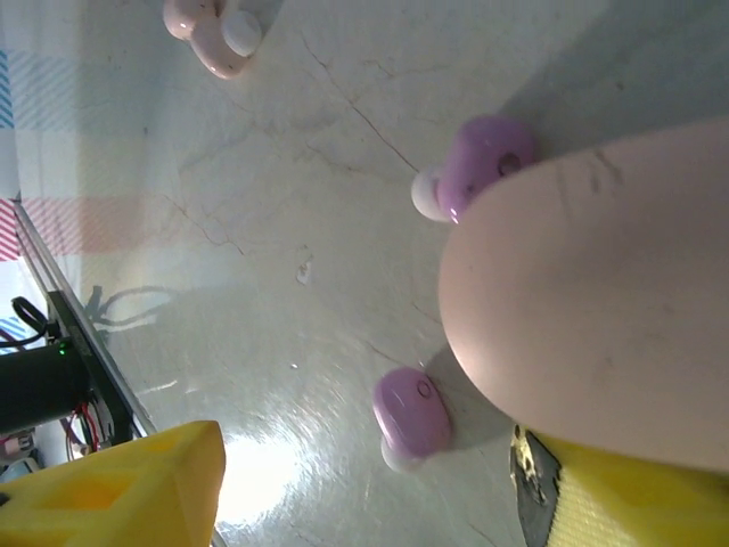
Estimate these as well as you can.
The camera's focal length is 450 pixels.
Right or left: which way to slide the gripper toward the pink earbuds?
Left.
How would the gripper need to translate, in its own coordinates, for its tips to touch the pink oval case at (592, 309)? [mm]
29 millimetres to the right, then 43 millimetres up, then 18 millimetres back.
wrist view, how much up or down to line the jaws with the pink earbuds? [mm]
79 millimetres up.
From the tips of the fingers, how far forward along the approach axis is the pink earbuds? [mm]
91 millimetres.
